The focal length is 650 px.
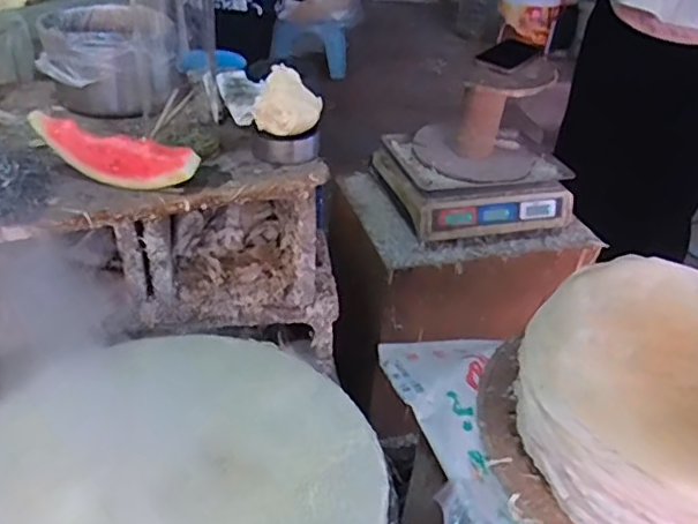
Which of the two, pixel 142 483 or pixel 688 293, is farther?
pixel 688 293

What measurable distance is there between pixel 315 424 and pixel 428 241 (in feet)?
2.267

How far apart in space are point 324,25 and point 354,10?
0.128m

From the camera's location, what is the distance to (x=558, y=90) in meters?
2.338

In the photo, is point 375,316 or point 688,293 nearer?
point 688,293

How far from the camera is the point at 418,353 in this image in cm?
91.0

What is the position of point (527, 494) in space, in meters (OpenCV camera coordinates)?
(0.197, 0.257, 0.717)

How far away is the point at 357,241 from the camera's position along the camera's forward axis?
4.117 feet

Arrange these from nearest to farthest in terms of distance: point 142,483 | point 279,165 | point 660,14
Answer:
point 142,483 → point 279,165 → point 660,14

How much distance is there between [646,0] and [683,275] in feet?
2.110

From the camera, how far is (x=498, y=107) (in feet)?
3.826

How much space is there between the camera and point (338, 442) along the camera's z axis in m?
0.582

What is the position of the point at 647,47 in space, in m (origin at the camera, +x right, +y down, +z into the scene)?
(0.606, -0.434, 1.317)

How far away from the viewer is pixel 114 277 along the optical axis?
0.804 m

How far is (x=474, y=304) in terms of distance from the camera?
1293mm

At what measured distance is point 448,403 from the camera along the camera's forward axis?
80.6 cm

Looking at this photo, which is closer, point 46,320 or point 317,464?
point 317,464

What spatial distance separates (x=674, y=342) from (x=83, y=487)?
634mm

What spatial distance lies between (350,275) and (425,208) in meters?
0.217

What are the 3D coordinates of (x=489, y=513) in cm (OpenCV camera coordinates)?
(15.1, 26.9, 69.5)

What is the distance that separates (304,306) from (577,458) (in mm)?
363

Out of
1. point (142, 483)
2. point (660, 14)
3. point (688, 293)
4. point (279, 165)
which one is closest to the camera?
point (142, 483)

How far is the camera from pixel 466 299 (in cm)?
128.1
